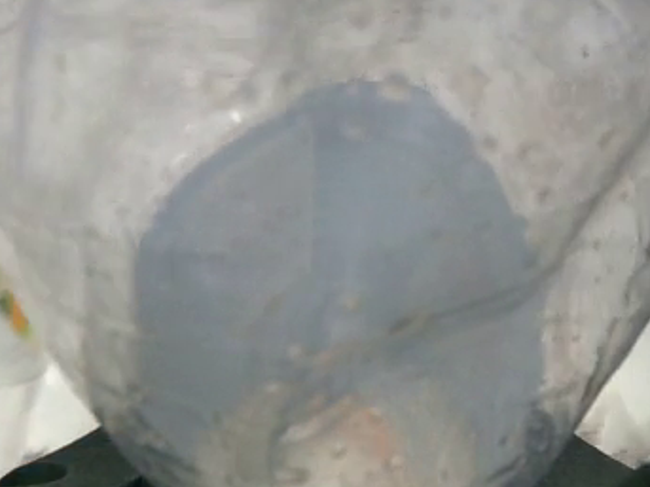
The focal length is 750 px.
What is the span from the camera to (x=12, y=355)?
45.3cm

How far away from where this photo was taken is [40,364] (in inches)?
18.95

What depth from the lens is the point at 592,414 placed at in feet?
1.56

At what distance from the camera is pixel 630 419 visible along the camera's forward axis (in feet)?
1.56

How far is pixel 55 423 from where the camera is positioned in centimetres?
47.2

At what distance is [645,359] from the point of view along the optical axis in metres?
0.50

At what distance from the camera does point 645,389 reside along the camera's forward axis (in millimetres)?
486
